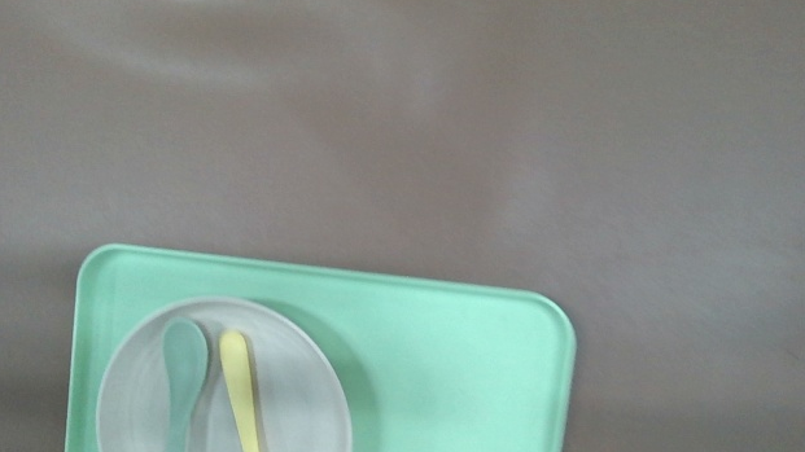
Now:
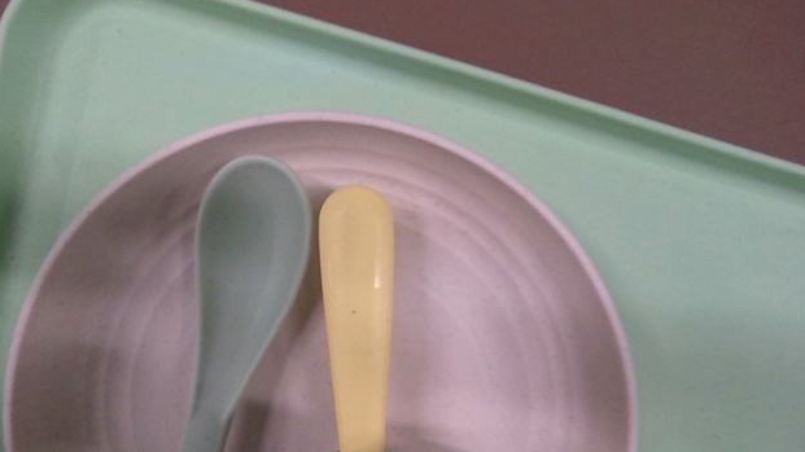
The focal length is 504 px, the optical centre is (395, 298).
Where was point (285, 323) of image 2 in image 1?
[205, 378]
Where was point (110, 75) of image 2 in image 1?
[121, 281]
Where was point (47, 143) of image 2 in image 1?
[100, 314]
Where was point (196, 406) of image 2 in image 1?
[173, 420]
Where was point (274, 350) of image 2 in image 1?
[202, 391]
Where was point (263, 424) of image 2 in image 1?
[203, 425]
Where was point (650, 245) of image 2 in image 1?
[359, 318]
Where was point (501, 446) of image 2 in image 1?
[309, 422]
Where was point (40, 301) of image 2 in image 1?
[103, 383]
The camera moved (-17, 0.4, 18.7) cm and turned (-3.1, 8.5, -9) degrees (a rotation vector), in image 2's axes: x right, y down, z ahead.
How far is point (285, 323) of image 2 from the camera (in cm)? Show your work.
Match in image 1: (205, 378)
Lens distortion: small
Corrected for the turn = (205, 378) rotated by (3.1, -8.5, 9) degrees = (106, 316)
Shift in x = 106 - 285 = -179 px
Pixels from centre = 106 - 395 = -289 px
Depth = (focal length * move right - pixels from centre * move ahead) / shift = (504 * (-17) - (-289) * 18.7) / (-179) = (-8568 - (-5404.3)) / (-179) = -3163.7 / (-179) = 17.7 cm
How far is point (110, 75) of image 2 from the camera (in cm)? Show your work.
Match in image 1: (121, 281)
Lens distortion: small
Corrected for the turn = (121, 281) rotated by (3.1, -8.5, 9) degrees = (22, 197)
Shift in y = 197 - 75 = 122 px
Pixels from centre = 197 - 298 = -101 px
Depth = (focal length * move down - pixels from centre * move ahead) / shift = (504 * 0.4 - (-101) * 18.7) / 122 = (201.6 - (-1888.7)) / 122 = 2090.3 / 122 = 17.1 cm
